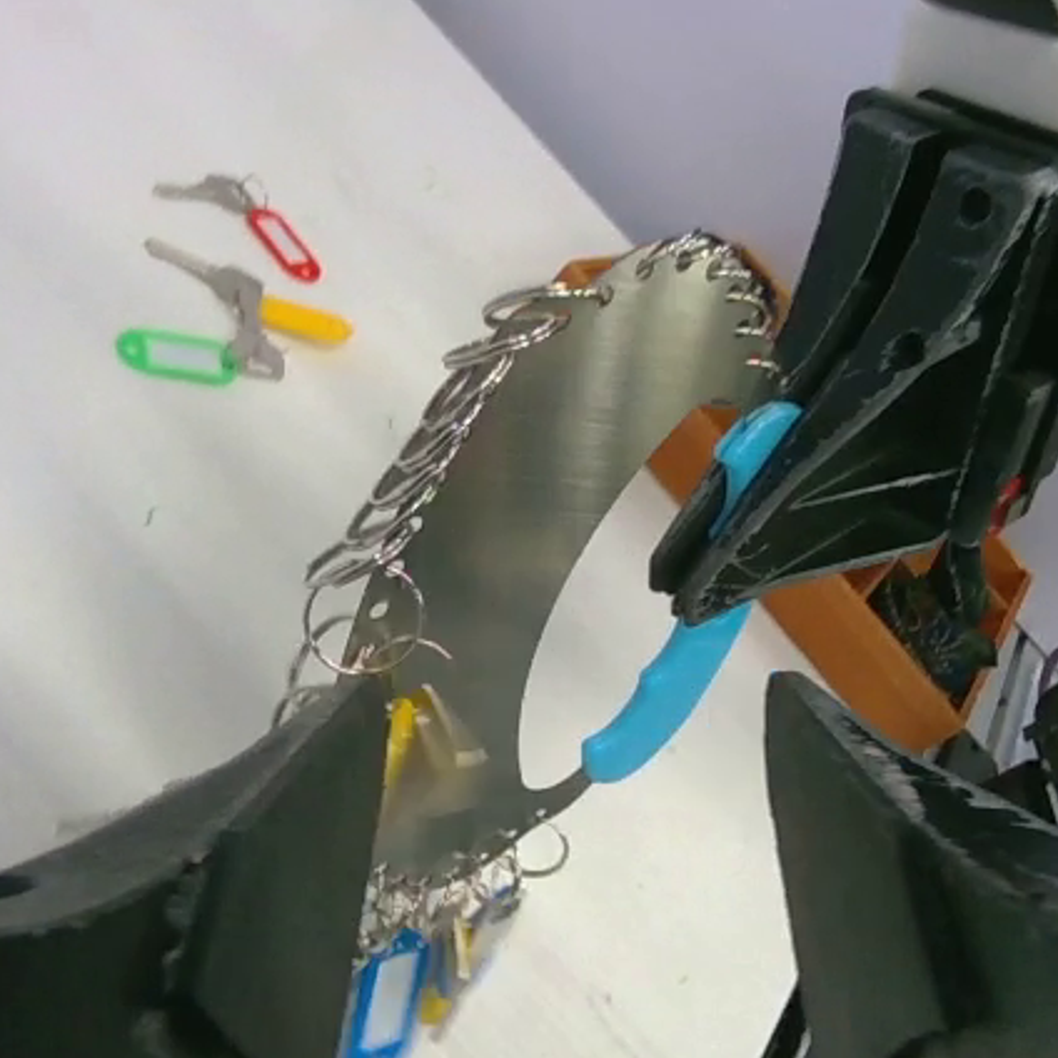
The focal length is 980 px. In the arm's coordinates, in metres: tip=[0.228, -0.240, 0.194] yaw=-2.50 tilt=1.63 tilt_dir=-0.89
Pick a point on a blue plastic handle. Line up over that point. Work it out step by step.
Blue plastic handle: at (679, 674)
Where the gripper would land: (184, 1038)
Error right in the image ~ 0.070 m
Error up in the image ~ 0.067 m
Image right, in the arm's axes = (cos(yaw), sin(yaw)) = (cos(-2.50), sin(-2.50)) = (-0.801, -0.598)
Image up, in the arm's axes = (-sin(yaw), cos(yaw)) = (0.598, -0.801)
Move = error right * image right + error up * image up = 0.070 * (-0.801, -0.598) + 0.067 * (0.598, -0.801) = (-0.016, -0.096) m
New position = tip + move = (0.228, -0.240) + (-0.016, -0.096) = (0.212, -0.336) m
Distance to move = sqrt((-0.016)**2 + (-0.096)**2) = 0.097 m
Lined up before moving (within 0.02 m)? 0.097 >= 0.02, so no
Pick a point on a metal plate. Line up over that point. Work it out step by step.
Metal plate: at (590, 400)
Where the gripper would land: (184, 1038)
Error right in the image ~ -0.002 m
Error up in the image ~ 0.063 m
Image right, in the arm's axes = (cos(yaw), sin(yaw)) = (cos(-2.50), sin(-2.50)) = (-0.801, -0.598)
Image up, in the arm's axes = (-sin(yaw), cos(yaw)) = (0.598, -0.801)
Move = error right * image right + error up * image up = -0.002 * (-0.801, -0.598) + 0.063 * (0.598, -0.801) = (0.039, -0.049) m
New position = tip + move = (0.228, -0.240) + (0.039, -0.049) = (0.267, -0.289) m
Distance to move = sqrt(0.039**2 + (-0.049)**2) = 0.063 m
Lined up before moving (within 0.02 m)? 0.063 >= 0.02, so no
